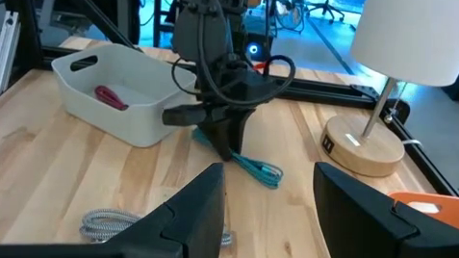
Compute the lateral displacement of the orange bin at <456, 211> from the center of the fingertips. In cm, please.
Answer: right by 23.3 cm
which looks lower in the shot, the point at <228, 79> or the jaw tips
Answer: the jaw tips
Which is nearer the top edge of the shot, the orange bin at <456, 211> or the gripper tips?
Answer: the gripper tips
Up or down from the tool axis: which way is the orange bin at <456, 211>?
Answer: down
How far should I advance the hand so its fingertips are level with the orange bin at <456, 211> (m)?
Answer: about 0.208 m
